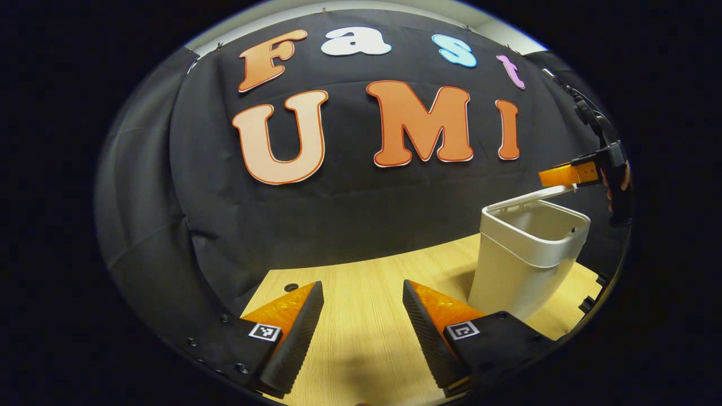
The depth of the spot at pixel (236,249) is 21 in.
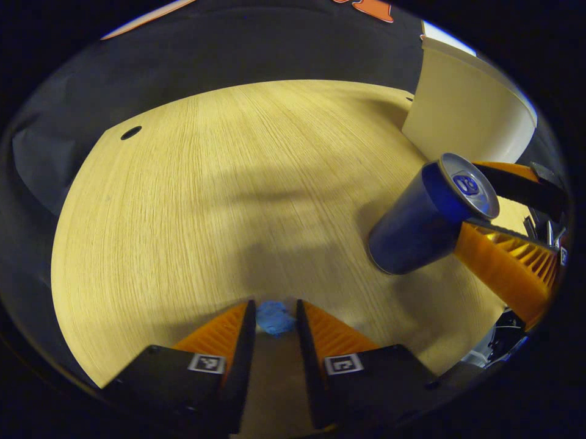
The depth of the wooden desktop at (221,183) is 8 in.
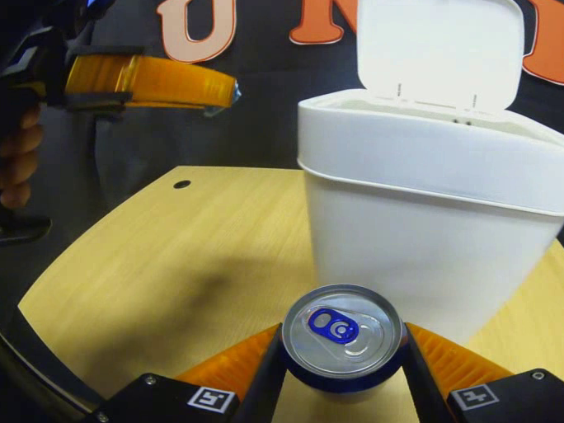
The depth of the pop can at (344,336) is 4 in.
